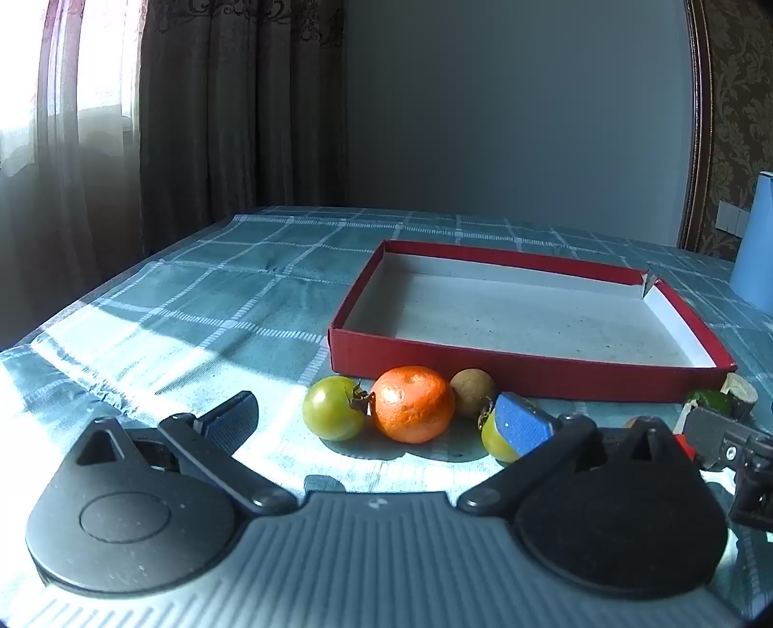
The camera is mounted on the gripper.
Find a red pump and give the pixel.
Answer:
Red pump not visible
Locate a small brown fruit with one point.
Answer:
(472, 392)
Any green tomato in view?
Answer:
Yep
